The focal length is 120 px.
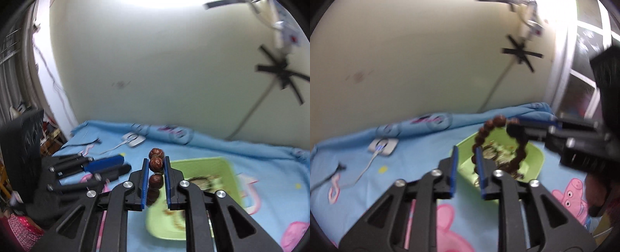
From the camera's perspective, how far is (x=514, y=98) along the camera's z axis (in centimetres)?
45.0

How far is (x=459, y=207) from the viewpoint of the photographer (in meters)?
0.189

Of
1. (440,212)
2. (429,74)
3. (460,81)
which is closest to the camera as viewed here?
(440,212)

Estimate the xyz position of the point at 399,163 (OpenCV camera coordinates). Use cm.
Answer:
(-17.0, 10.4, 25.7)

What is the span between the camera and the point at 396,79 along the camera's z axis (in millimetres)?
255

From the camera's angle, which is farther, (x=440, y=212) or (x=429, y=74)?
(x=429, y=74)

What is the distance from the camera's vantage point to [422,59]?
25.4 cm

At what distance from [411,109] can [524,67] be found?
427 millimetres

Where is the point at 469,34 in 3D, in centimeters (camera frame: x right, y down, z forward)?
(0.7, -23.4, 25.6)

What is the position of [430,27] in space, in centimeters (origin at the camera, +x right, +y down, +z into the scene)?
(-8.7, -22.9, 21.1)

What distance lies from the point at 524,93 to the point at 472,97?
0.247 m

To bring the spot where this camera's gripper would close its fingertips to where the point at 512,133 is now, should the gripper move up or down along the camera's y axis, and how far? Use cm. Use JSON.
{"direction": "up", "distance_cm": 2.4}

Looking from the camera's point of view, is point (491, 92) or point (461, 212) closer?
point (461, 212)

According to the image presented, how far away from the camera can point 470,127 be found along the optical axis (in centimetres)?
36.8

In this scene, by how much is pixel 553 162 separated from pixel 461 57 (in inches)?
15.59

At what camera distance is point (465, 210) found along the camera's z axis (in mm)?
184

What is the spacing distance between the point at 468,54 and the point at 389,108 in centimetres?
27.0

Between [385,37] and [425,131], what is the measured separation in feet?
0.931

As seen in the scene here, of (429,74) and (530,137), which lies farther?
(429,74)

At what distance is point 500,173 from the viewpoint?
0.242 ft

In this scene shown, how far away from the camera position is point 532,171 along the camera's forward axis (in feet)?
0.728

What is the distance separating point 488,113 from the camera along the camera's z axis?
1.293 feet

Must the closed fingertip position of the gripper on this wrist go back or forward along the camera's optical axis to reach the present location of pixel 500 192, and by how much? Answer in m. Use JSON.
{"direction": "back", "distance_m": 0.070}

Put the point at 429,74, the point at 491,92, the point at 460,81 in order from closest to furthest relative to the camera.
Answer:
the point at 429,74 → the point at 460,81 → the point at 491,92

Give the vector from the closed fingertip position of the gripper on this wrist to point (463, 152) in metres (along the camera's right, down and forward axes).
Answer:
(-0.007, 0.034, 0.142)

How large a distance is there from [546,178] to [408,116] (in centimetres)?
42.0

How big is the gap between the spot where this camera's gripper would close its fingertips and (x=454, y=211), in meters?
0.145
